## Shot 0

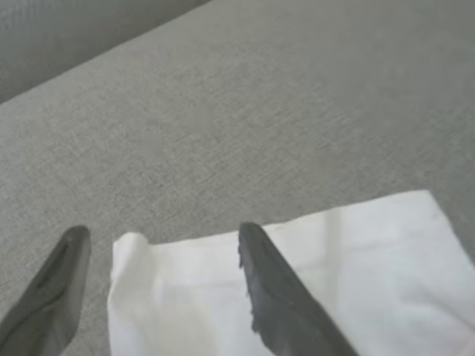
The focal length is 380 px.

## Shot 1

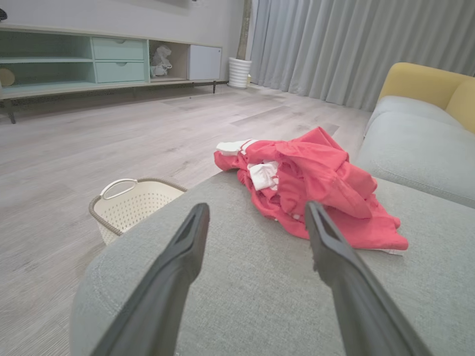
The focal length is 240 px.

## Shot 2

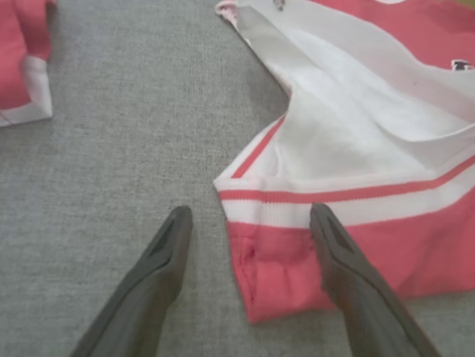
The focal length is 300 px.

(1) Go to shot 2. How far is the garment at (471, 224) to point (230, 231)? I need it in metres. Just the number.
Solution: 0.10
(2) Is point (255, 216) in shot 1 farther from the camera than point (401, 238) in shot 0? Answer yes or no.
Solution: yes
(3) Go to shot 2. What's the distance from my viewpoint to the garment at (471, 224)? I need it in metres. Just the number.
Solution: 0.12
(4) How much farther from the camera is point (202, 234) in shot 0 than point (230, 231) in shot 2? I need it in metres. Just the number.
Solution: 0.05
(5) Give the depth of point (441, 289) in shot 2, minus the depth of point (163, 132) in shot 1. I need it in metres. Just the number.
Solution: -1.48
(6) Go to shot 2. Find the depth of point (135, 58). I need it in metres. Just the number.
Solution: 0.14
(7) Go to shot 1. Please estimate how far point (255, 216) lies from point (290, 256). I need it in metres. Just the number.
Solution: 0.08
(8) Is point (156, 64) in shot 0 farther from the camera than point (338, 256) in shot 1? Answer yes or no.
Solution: yes
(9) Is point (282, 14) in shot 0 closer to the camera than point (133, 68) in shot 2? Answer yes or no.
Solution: no
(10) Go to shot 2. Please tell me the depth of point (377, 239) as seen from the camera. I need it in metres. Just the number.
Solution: 0.10
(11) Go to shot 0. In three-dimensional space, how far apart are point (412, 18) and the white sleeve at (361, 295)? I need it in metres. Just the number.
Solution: 0.18
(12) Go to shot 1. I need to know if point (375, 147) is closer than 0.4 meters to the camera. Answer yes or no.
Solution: no
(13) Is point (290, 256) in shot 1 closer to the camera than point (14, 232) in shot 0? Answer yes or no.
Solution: no
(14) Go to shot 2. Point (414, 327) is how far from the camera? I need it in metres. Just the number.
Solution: 0.06
